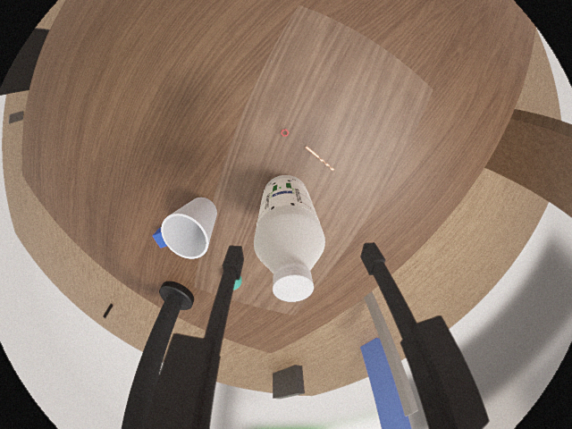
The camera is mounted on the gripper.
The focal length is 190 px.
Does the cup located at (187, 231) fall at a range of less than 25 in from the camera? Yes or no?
Yes.
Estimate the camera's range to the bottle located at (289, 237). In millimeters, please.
157 mm.
